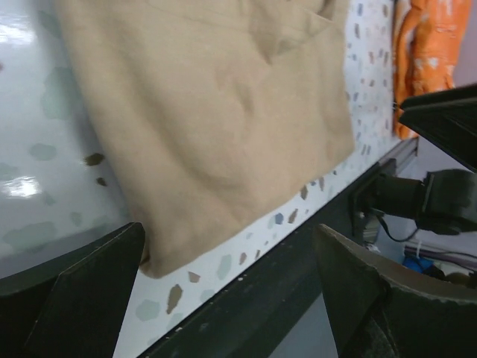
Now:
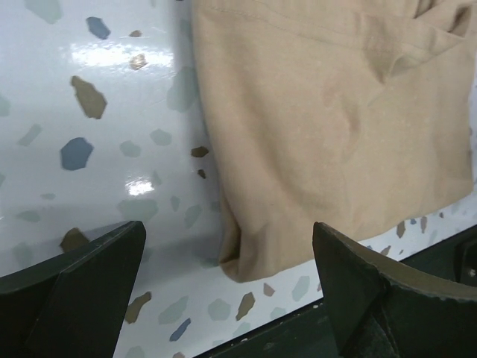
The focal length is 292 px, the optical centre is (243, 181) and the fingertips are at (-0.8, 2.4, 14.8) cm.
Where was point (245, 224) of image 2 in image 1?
[157, 222]
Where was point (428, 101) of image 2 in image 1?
[312, 75]
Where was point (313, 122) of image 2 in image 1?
[210, 107]
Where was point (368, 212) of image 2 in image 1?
[275, 184]
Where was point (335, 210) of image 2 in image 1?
[244, 189]
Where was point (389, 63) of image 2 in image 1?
[273, 45]
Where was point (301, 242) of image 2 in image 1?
[215, 223]
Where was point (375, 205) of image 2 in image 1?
[279, 177]
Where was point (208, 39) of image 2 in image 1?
[80, 22]
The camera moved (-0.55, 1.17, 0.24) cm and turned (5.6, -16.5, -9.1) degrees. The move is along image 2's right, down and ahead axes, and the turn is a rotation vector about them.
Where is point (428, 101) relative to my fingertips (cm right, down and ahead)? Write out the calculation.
Match in image 1: (312, 75)
Lens distortion: small
Corrected for the turn = (312, 75) rotated by (-5.6, 16.5, 9.1) degrees = (422, 115)
Parallax in y = 115 - 101 = 14 px
Pixels from centre = 115 - 181 = -66 px
Depth = (focal length · move down - pixels from centre · move ahead) / parallax = (292 · 1.17 - (-66) · 0.24) / 14 = (341.64 - (-15.84)) / 14 = 357.48 / 14 = 25.5 cm
Right of the camera ≈ 16.4 cm
Down from the camera ≈ -7.1 cm
From the fingertips = (right, down, depth) - fingertips = (16.4, -7.1, 25.5) - (-0.8, 2.4, 14.8) = (17.2, -9.5, 10.7) cm
Would closing now pinch that exact spot? no
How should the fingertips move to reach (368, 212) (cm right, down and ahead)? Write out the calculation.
Match in image 1: (275, 184)
Lens distortion: small
Corrected for the turn = (275, 184) rotated by (-5.6, 16.5, 9.1) degrees = (362, 227)
Parallax in y = 227 - 212 = 15 px
Pixels from centre = 227 - 181 = 46 px
Depth = (focal length · move down - pixels from centre · move ahead) / parallax = (292 · 1.17 - 46 · 0.24) / 15 = (341.64 - 11.04) / 15 = 330.6 / 15 = 22.0 cm
Right of the camera = (x - centre x) · depth / focal length = (368 - 243) · 22.0 / 292 = 9.4 cm
Down from the camera = (y - centre y) · depth / focal length = (212 - 181) · 22.0 / 292 = 2.3 cm
From the fingertips = (right, down, depth) - fingertips = (9.4, 2.3, 22.0) - (-0.8, 2.4, 14.8) = (10.2, -0.1, 7.2) cm
Would closing now pinch that exact spot? no
